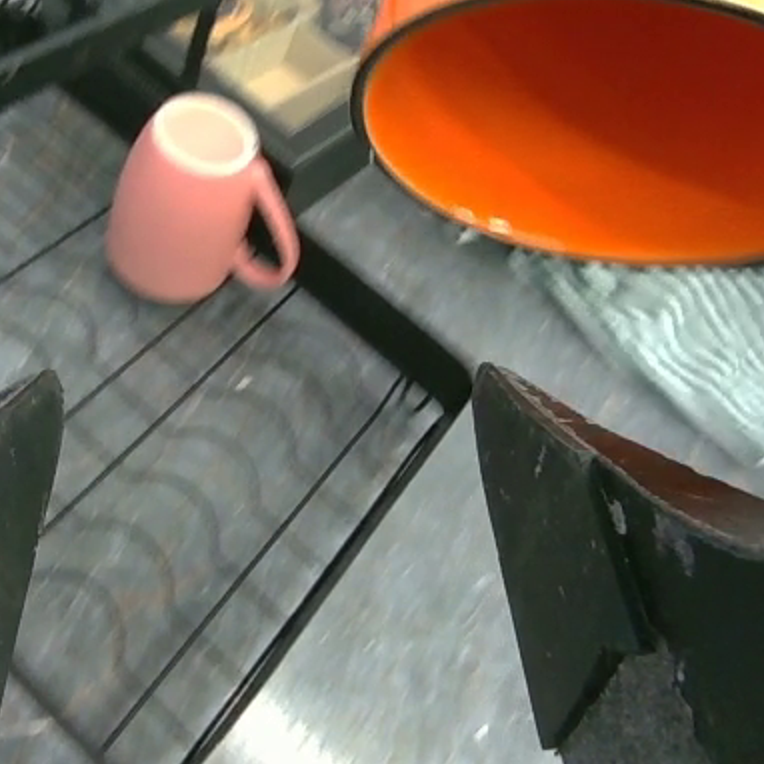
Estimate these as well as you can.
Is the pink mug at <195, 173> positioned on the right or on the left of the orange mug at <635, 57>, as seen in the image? left
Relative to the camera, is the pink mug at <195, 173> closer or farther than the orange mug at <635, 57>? farther
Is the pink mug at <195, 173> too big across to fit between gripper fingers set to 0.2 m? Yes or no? no
